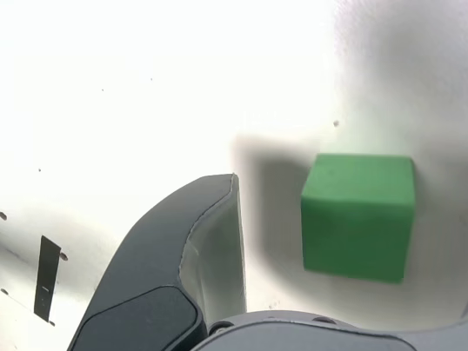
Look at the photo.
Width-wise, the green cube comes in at 4 centimetres.
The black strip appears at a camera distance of 30 centimetres.
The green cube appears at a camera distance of 12 centimetres.
